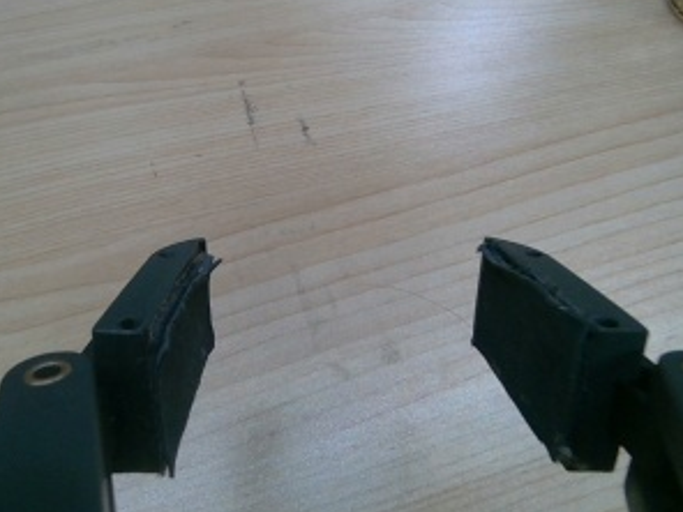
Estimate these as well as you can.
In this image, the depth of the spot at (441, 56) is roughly 23.7 centimetres.
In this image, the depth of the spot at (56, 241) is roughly 17.7 centimetres.
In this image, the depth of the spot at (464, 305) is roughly 16.8 centimetres.
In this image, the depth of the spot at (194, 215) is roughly 18.4 centimetres.
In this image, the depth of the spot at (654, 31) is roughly 24.8 centimetres.
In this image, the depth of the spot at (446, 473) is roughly 14.0 centimetres.
